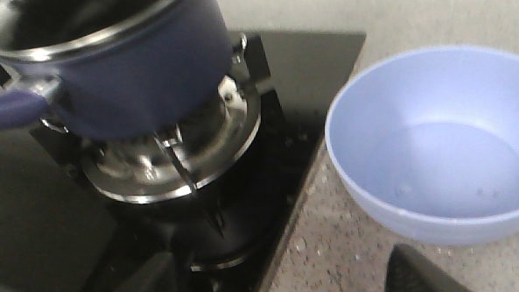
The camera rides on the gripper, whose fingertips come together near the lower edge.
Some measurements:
What lateral offset do the fingertips have to make up to be aligned with the bowl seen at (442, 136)?
(a) right by 12.3 cm (b) left by 12.3 cm
(a) right by 12.3 cm
Given the gripper's current pointing direction, how far ahead of the fingertips is the bowl?
(a) 69.7 cm (b) 11.7 cm (c) 21.2 cm (d) 38.5 cm
(c) 21.2 cm
